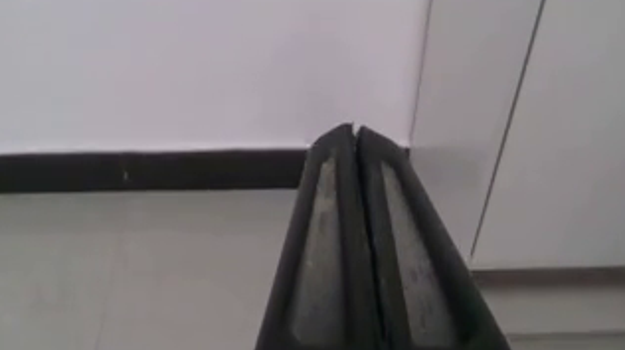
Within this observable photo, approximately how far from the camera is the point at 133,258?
86.9cm

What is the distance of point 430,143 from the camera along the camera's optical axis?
2.648ft

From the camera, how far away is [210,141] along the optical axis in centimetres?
90.5

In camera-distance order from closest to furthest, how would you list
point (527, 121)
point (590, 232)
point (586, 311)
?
point (527, 121) → point (590, 232) → point (586, 311)

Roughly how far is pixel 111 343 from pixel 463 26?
21.77 inches

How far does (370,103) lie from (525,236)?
0.300m

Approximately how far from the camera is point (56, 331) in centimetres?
79.2

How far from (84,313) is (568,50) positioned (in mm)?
637

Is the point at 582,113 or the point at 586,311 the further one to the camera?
the point at 586,311

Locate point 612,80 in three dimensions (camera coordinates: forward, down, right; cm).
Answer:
(55.3, -8.1, 25.5)

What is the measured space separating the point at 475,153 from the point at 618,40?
0.166 meters

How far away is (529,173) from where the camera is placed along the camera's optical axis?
61.7 cm

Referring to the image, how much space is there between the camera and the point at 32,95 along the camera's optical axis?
83.3 cm

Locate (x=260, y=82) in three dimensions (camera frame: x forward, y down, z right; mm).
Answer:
(850, -123, -71)

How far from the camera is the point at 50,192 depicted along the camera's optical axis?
92.5 cm

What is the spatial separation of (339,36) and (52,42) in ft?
1.167

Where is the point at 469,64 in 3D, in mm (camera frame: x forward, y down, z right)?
(650, -111, 156)

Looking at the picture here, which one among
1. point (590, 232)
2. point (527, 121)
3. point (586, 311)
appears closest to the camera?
point (527, 121)

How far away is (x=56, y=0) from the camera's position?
756 millimetres

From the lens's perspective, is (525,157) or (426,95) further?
(426,95)

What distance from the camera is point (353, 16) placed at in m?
0.802

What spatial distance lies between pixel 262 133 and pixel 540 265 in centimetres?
40.7

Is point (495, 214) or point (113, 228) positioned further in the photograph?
point (113, 228)
